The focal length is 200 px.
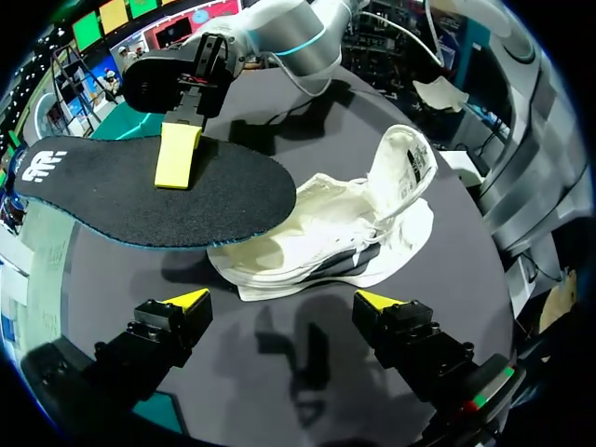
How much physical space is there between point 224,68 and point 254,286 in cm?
20.6

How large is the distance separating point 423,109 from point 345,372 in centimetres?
282.0

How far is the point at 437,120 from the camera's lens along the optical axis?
1.662 m

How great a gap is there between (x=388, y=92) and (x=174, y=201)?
2.986 m

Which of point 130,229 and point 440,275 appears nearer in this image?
point 130,229

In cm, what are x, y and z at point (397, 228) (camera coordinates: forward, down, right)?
(18.7, 0.6, 11.1)

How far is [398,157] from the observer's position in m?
0.153

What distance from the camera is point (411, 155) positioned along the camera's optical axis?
5.33 inches

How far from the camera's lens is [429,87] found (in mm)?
1384

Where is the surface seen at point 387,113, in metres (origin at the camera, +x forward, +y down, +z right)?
(0.446, -0.310, 0.272)

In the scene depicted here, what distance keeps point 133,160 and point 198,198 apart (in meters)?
0.057

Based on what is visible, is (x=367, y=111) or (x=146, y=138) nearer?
(x=146, y=138)

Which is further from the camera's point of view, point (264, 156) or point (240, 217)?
point (264, 156)

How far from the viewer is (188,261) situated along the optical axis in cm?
26.2

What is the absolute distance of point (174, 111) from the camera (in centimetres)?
9.7

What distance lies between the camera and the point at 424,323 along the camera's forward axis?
0.062 meters

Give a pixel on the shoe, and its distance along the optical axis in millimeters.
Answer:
(345, 233), 159 millimeters

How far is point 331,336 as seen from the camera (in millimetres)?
207
